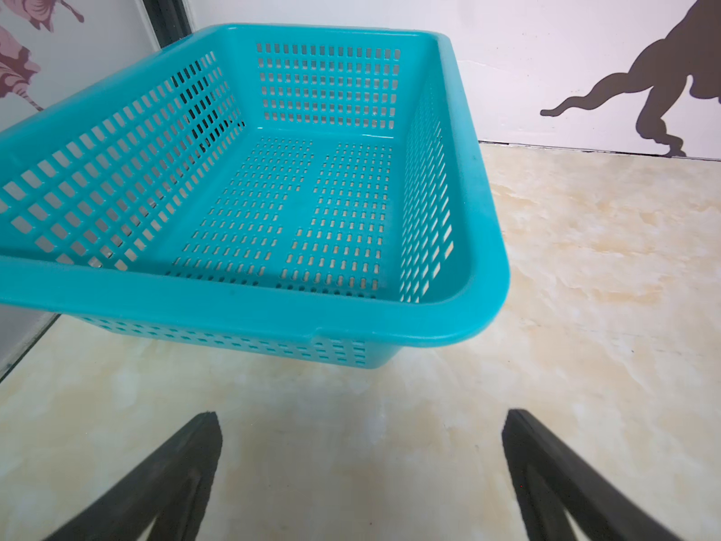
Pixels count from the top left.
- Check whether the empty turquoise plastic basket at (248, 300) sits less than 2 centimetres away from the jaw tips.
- Nope
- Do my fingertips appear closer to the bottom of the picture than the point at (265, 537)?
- Nope
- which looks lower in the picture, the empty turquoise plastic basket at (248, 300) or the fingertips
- The fingertips
